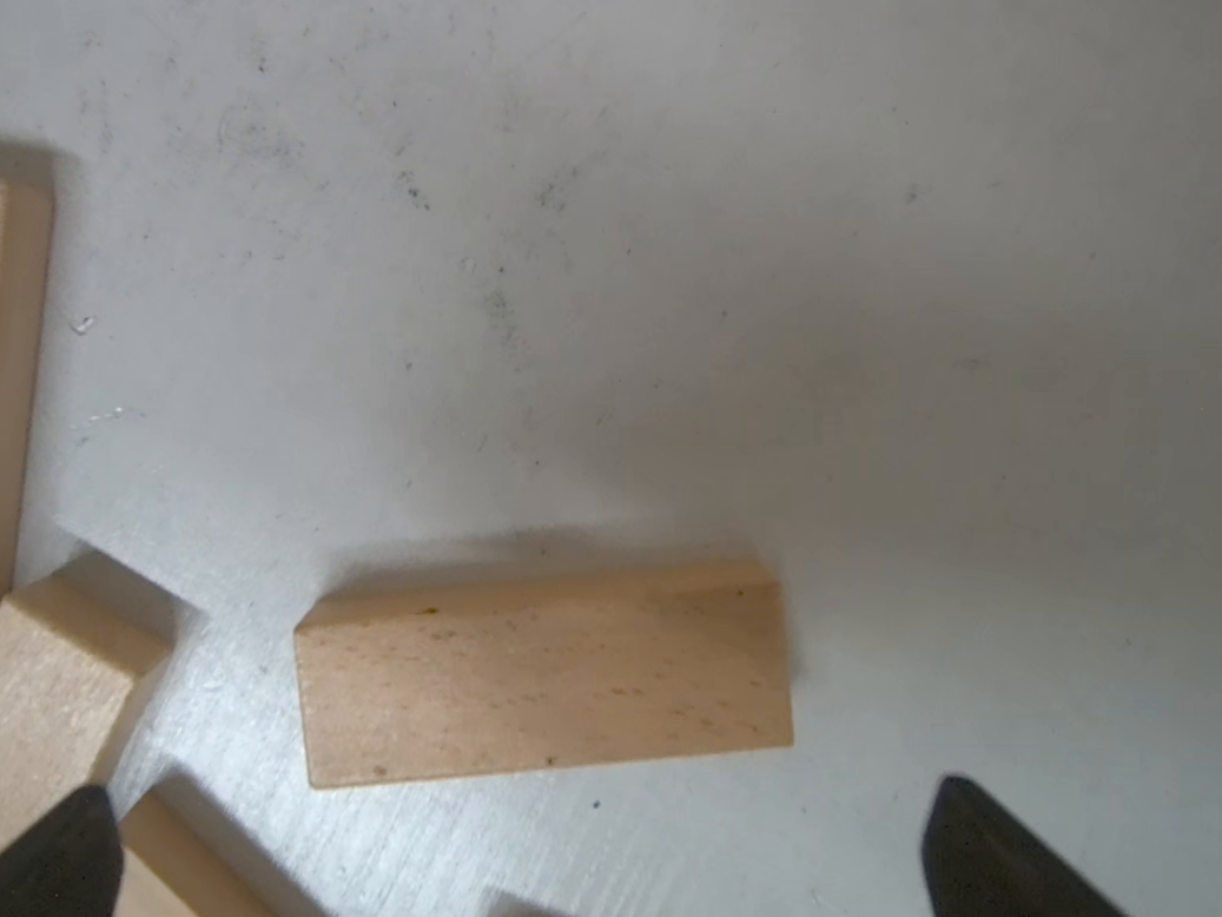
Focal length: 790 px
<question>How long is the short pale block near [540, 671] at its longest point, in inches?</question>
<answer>3.7 in</answer>
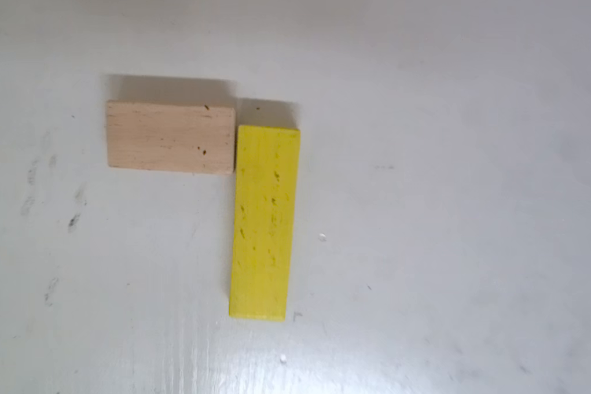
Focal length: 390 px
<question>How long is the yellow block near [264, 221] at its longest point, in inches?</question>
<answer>3.5 in</answer>
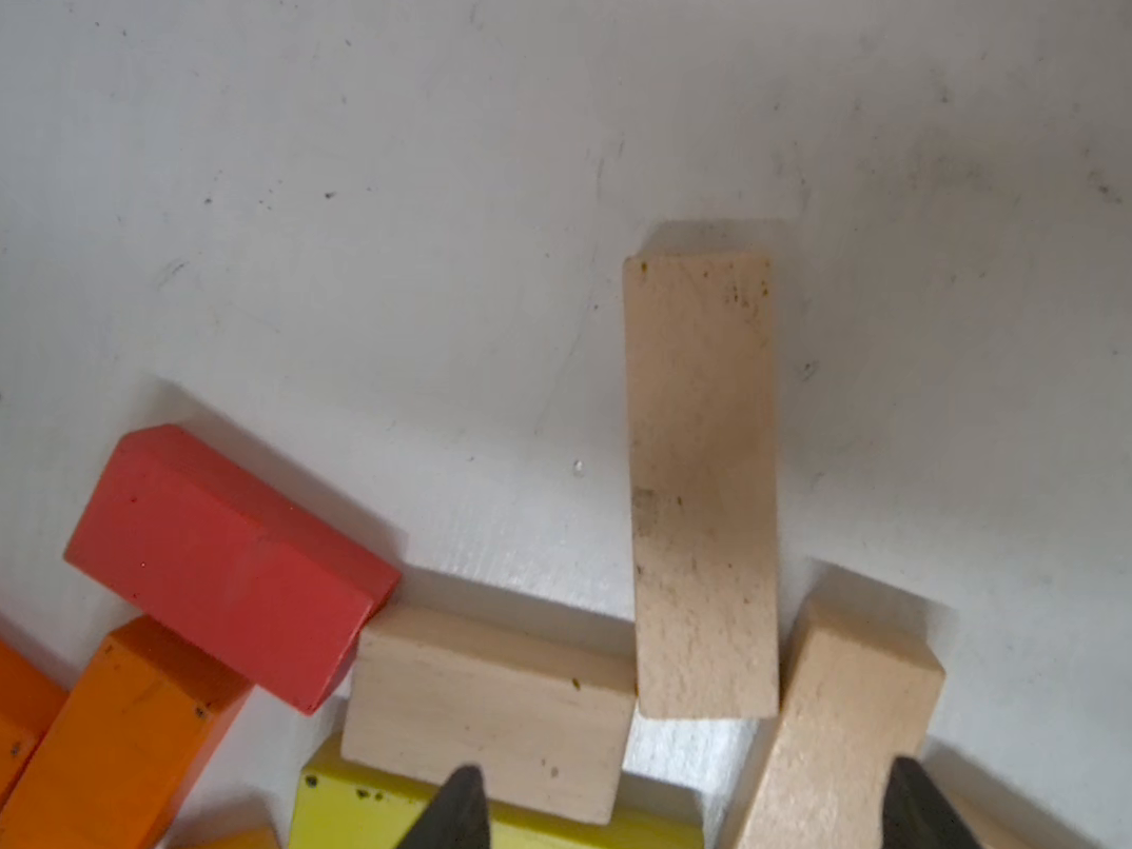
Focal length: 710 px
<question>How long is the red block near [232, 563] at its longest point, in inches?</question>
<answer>2.4 in</answer>
